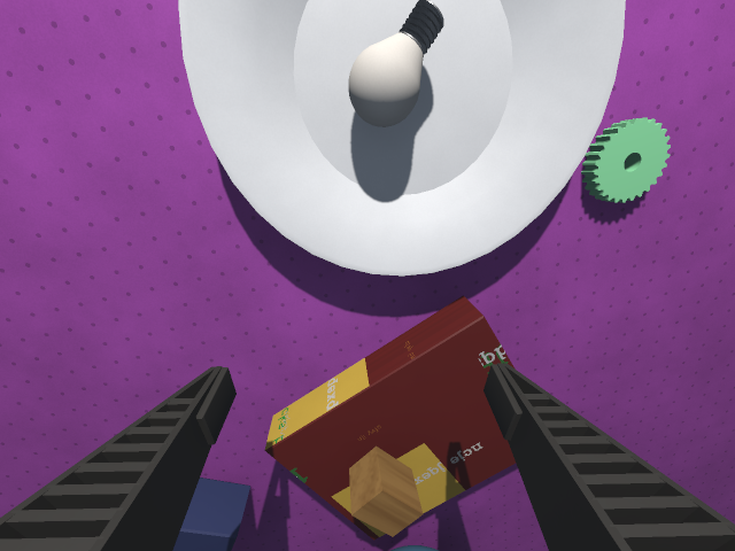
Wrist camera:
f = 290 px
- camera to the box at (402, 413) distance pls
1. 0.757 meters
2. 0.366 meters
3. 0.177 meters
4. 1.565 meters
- 3
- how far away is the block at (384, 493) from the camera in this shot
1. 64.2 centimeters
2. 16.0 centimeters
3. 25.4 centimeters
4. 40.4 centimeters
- 2
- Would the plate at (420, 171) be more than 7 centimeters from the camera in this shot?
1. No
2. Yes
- 2
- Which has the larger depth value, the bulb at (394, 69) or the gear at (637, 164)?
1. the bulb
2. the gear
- 2
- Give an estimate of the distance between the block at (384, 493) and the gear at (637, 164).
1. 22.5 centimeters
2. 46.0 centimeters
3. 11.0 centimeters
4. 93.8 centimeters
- 1
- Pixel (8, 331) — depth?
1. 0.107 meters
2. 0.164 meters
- 2
